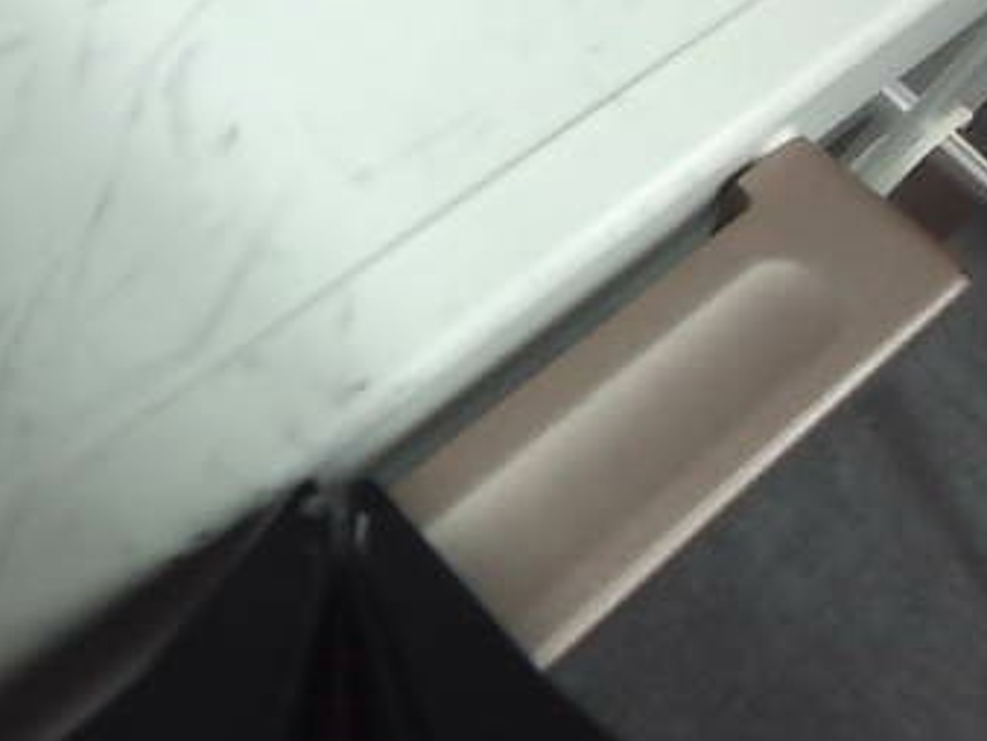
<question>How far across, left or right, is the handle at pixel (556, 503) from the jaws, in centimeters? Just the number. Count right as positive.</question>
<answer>+2.1</answer>
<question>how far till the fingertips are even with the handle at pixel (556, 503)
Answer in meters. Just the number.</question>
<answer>0.012</answer>
